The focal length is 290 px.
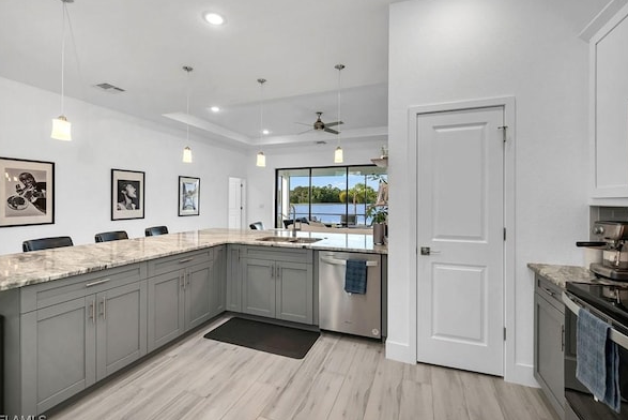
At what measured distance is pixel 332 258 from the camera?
2899 mm

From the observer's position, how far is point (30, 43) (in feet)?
9.57

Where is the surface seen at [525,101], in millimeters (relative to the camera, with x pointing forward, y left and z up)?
(2110, -1562, 802)

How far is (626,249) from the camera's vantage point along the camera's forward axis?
5.26ft

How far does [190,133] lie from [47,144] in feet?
8.92

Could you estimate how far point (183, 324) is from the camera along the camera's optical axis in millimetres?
2783

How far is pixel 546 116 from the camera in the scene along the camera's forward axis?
6.81 ft

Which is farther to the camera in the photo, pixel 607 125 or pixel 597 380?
pixel 607 125

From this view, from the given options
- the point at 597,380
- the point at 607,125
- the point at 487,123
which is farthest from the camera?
the point at 487,123

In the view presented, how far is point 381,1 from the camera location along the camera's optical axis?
93.7 inches

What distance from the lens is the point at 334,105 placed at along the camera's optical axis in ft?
17.4

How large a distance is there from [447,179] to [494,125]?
1.68ft

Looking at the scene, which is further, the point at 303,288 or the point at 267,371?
the point at 303,288

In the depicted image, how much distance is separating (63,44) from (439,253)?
163 inches

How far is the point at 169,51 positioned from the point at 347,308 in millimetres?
3319

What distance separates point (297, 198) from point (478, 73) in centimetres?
718

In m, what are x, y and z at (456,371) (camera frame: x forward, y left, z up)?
(2.31, -1.13, -1.28)

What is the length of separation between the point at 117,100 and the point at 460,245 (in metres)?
5.21

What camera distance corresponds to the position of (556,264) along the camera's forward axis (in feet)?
6.83

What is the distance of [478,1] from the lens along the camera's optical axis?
223 centimetres

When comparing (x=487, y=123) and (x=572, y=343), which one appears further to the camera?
(x=487, y=123)

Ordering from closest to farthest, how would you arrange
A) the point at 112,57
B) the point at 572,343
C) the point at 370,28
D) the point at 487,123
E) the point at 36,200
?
the point at 572,343
the point at 487,123
the point at 370,28
the point at 112,57
the point at 36,200

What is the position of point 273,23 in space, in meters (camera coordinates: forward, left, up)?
(2.64, 0.37, 1.72)
